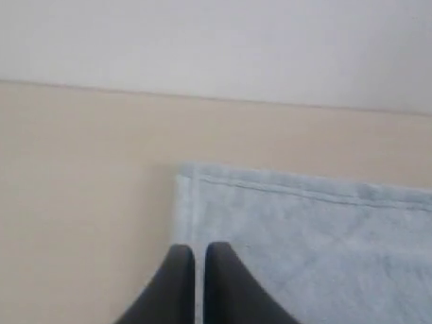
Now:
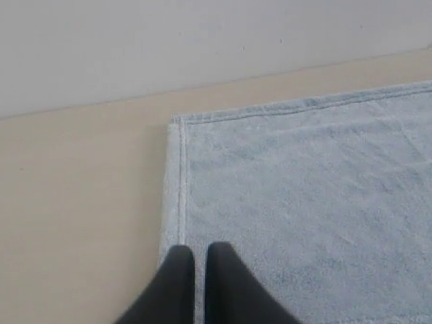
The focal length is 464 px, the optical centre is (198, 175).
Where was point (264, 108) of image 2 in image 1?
[304, 183]
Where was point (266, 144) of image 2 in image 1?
[299, 263]
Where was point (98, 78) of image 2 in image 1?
[96, 70]
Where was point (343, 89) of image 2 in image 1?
[408, 176]
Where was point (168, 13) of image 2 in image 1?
[209, 18]
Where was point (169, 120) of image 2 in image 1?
[179, 165]
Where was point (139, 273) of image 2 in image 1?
out of view
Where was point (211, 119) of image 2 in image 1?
[233, 182]
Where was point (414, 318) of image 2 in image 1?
out of view
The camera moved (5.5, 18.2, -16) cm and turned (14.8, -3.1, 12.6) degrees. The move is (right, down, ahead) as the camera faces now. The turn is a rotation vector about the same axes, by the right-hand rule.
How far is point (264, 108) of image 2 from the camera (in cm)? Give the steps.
In image 1: (304, 183)
Lens distortion: small
Without the rotation = (304, 183) rotated by (-14.8, 3.1, -12.6) degrees = (347, 278)
Parallax in y = 278 - 108 = 170 px
Pixels from centre = 278 - 175 = 103 px
Depth = (focal length × move down - pixels from centre × move ahead) / parallax = (464 × 18.2 - 103 × (-16)) / 170 = (8444.8 - (-1648)) / 170 = 10092.8 / 170 = 59.4 cm
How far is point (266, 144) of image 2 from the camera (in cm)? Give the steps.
In image 1: (299, 263)
Lens distortion: small
Without the rotation = (299, 263) rotated by (-14.8, 3.1, -12.6) degrees = (368, 367)
Parallax in y = 367 - 144 = 223 px
Pixels from centre = 367 - 175 = 192 px
Depth = (focal length × move down - pixels from centre × move ahead) / parallax = (464 × 18.2 - 192 × (-16)) / 223 = (8444.8 - (-3072)) / 223 = 11516.8 / 223 = 51.6 cm
